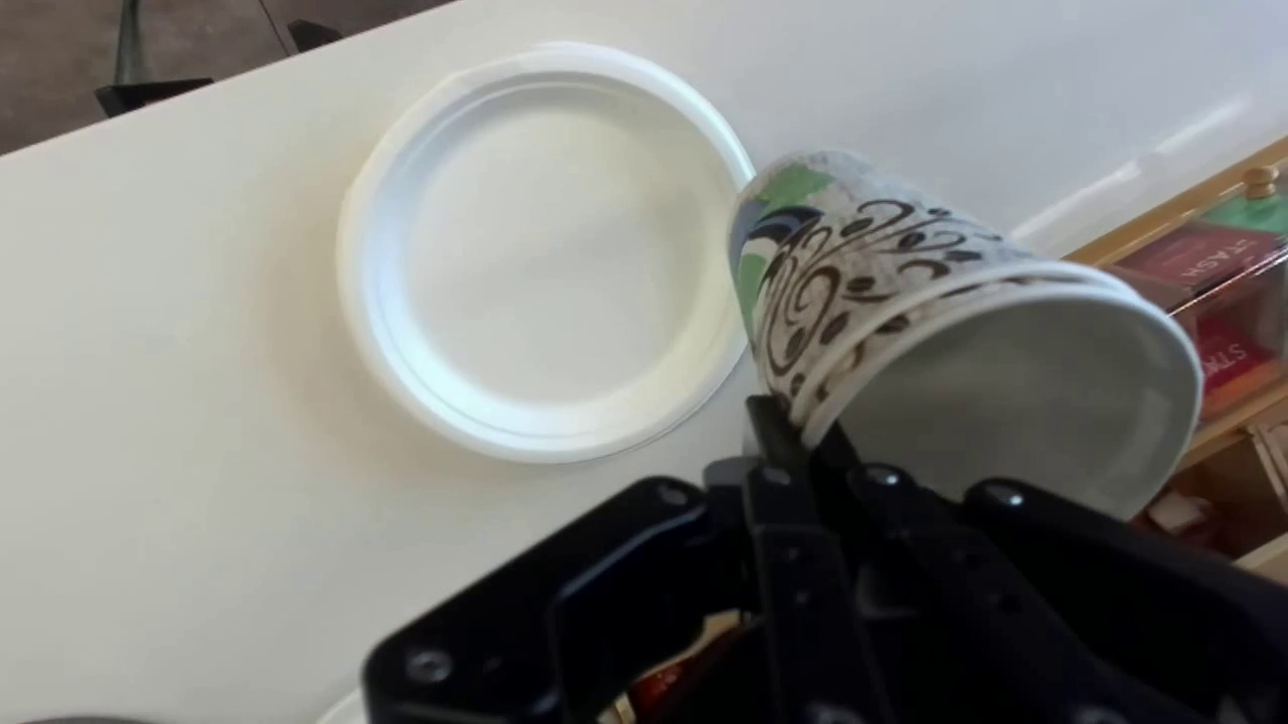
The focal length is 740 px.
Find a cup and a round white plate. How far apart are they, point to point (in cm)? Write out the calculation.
Cup: pixel (990, 363), depth ≈ 19.2 cm
Round white plate: pixel (538, 290), depth ≈ 40.2 cm
Offset across the image ≈ 15.5 cm
Depth offset = 40.2 − 19.2 = 21.0 cm
Total distance = √(offset across the image² + depth offset²) = √(15.5² + 21.0²) = 26.1 cm
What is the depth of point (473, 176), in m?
0.37
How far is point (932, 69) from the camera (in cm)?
41.7
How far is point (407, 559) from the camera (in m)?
0.44
